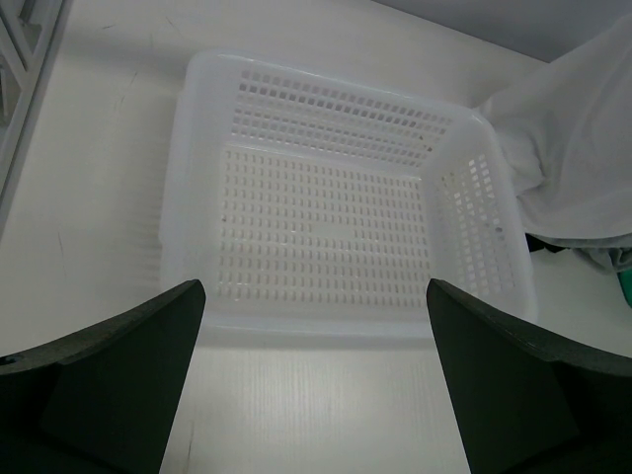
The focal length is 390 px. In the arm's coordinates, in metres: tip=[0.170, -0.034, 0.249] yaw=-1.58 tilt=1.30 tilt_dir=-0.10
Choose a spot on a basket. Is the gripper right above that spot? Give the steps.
Basket: pixel (323, 193)
Where the gripper would land: (236, 356)
Error right in the image ≈ 0.085 m
Error up in the image ≈ 0.191 m
Image right, in the arm's axes = (cos(yaw), sin(yaw)) = (cos(-1.58), sin(-1.58)) = (-0.009, -1.000)
Image up, in the arm's axes = (-sin(yaw), cos(yaw)) = (1.000, -0.009)
Move = error right × image right + error up × image up = 0.085 × (-0.009, -1.000) + 0.191 × (1.000, -0.009) = (0.190, -0.087) m
New position = tip + move = (0.170, -0.034) + (0.190, -0.087) = (0.360, -0.121) m
Distance to move = √(0.190² + (-0.087)²) = 0.209 m
Lined up (within 0.02 m)? 0.209 ≥ 0.02, so no
